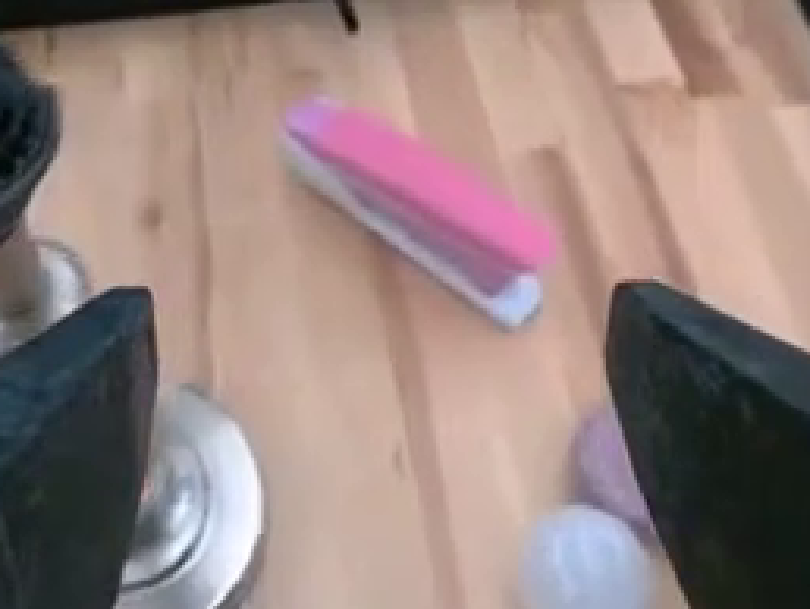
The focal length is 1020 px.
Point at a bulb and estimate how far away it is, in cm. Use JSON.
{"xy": [588, 582], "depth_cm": 42.6}
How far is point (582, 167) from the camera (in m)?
0.602
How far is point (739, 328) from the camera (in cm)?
9.2
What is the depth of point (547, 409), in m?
0.519
